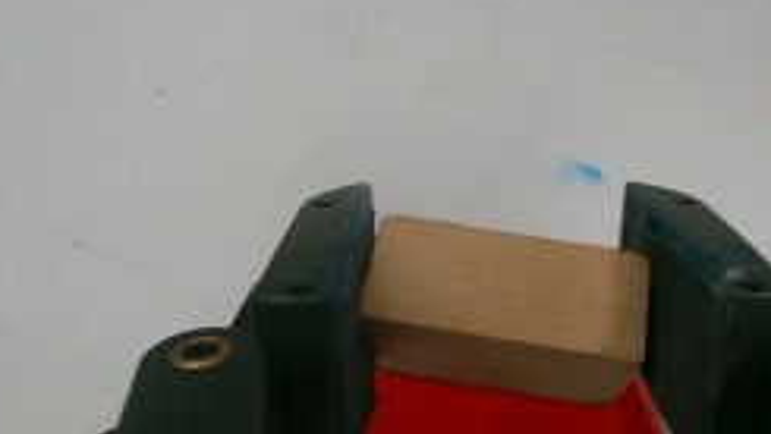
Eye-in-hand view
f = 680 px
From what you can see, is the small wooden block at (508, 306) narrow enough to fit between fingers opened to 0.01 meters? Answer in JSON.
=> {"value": false}
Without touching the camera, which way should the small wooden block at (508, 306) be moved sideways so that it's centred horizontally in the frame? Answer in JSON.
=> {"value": "left"}
